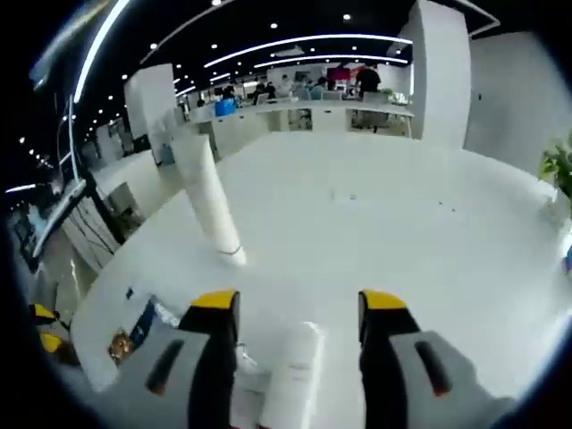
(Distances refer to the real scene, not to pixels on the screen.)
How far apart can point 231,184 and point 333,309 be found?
1.295ft

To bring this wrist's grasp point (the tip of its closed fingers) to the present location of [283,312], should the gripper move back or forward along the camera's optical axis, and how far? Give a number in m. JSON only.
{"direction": "forward", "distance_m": 0.064}

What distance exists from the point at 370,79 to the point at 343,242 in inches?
150.71

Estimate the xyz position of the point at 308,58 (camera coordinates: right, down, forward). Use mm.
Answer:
(333, -4305, 4054)

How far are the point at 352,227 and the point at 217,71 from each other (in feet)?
20.06

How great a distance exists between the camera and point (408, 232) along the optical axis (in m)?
0.27

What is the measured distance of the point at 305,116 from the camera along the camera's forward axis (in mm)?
3647

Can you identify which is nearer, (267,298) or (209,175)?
(209,175)

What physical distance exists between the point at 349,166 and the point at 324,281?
0.35 metres

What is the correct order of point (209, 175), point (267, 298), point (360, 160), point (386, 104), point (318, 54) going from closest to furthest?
point (209, 175) < point (267, 298) < point (360, 160) < point (386, 104) < point (318, 54)

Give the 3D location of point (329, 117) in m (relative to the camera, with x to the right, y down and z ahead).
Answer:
(0.370, -1.054, 1.946)

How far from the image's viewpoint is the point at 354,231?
287 mm

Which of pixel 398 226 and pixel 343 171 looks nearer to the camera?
pixel 398 226

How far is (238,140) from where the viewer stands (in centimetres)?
256.0

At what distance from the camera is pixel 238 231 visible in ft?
1.03

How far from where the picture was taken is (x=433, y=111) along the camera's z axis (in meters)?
1.56

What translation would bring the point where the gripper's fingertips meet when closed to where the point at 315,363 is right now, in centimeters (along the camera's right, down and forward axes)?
(0.7, 9.9, 1.2)

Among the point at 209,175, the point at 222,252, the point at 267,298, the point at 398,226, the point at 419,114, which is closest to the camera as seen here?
the point at 209,175

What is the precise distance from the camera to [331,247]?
268 millimetres

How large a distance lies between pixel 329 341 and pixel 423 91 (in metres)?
2.56

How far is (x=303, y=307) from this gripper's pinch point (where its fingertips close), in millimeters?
89

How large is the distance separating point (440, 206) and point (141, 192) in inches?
82.58

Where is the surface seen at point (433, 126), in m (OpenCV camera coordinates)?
(1.674, -1.015, 1.669)

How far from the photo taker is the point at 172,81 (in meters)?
2.90

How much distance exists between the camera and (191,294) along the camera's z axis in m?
0.21

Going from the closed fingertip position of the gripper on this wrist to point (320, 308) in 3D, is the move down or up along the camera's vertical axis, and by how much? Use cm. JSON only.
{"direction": "down", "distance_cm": 5.9}

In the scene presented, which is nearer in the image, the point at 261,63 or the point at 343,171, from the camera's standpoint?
the point at 343,171
